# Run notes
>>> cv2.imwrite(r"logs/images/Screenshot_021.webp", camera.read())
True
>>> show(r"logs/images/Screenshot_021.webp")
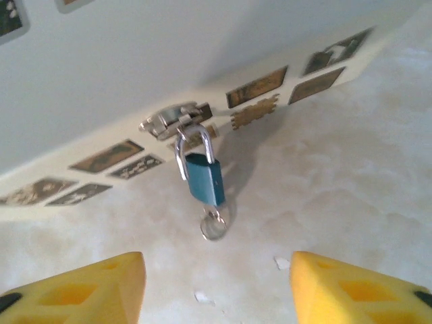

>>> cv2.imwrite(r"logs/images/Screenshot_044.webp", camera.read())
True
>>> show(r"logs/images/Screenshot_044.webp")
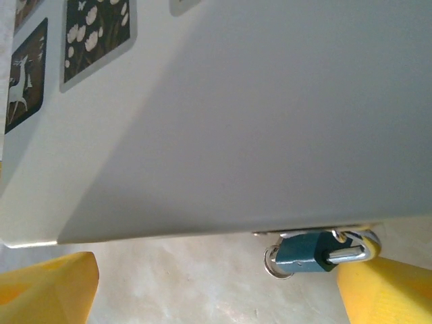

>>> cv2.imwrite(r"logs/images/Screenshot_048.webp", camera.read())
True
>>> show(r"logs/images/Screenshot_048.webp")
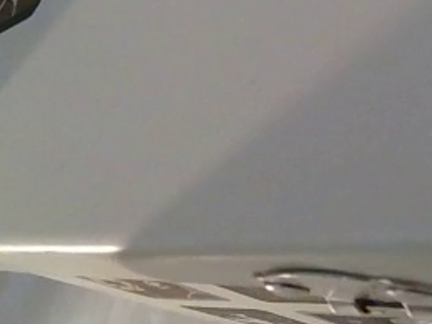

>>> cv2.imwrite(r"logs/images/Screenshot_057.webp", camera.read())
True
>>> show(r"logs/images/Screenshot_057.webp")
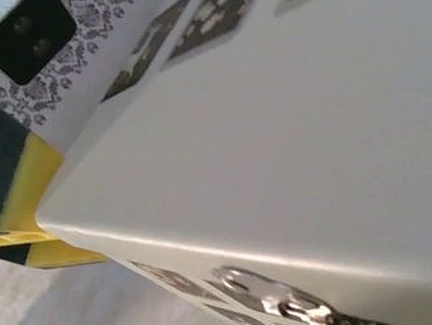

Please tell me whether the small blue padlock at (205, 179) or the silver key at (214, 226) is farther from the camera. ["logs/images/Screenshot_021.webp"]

The silver key

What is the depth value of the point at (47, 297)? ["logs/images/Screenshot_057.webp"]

Around 0.377 m

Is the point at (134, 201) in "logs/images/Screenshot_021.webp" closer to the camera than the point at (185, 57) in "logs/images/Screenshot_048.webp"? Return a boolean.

False

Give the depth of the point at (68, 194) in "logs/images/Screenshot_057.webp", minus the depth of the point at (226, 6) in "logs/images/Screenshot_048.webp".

0.057 m

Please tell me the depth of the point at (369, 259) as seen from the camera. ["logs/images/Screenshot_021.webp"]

Around 0.149 m

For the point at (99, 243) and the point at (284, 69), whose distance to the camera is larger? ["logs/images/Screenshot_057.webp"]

The point at (99, 243)

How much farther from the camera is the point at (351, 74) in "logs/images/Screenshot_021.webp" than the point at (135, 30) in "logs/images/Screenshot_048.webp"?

0.058 m

